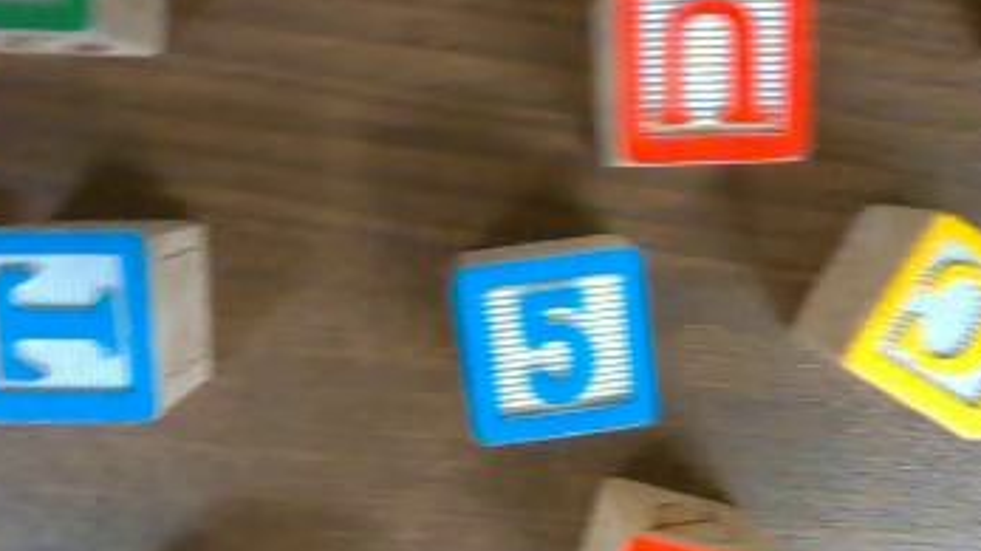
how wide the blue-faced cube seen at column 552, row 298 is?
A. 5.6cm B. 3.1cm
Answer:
B
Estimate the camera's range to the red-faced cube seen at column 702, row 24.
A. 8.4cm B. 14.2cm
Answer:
B
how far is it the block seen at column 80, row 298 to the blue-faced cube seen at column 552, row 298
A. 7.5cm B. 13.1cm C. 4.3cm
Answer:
A
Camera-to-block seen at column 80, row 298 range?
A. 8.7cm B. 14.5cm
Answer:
B
